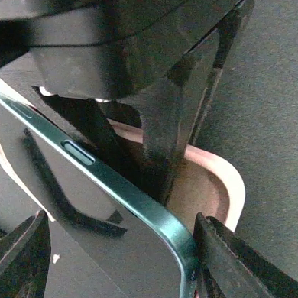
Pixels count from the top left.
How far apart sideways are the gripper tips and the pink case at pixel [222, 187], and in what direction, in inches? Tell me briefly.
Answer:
It comes to 1.3 inches right.
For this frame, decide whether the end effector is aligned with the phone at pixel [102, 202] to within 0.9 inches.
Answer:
Yes
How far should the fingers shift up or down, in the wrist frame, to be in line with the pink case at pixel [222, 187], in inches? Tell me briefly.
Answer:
Just 0.5 inches up.
